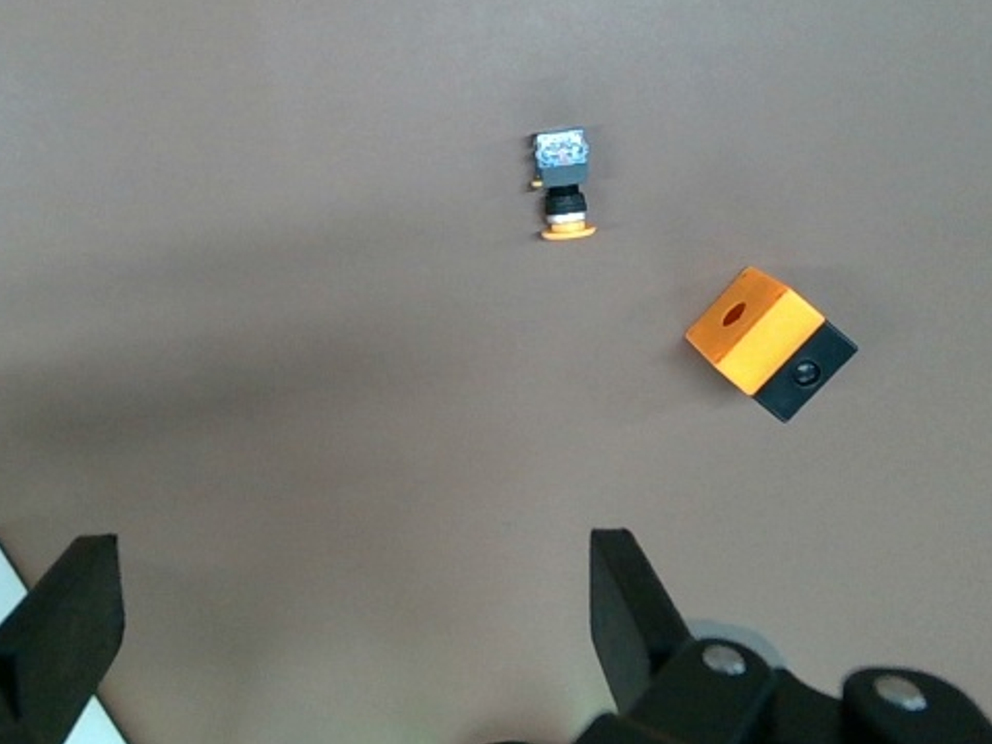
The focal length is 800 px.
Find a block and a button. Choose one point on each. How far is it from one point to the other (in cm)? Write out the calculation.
Block: at (771, 339), depth ≈ 52.8 cm
Button: at (563, 187), depth ≈ 57.6 cm
Offset across the image ≈ 16.7 cm
Depth offset = 57.6 - 52.8 = 4.8 cm
Distance = sqrt(offset across the image^2 + depth offset^2) = sqrt(16.7^2 + 4.8^2) = 17.4 cm
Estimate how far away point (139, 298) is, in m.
0.623
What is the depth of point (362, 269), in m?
0.609
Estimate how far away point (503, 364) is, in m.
0.620
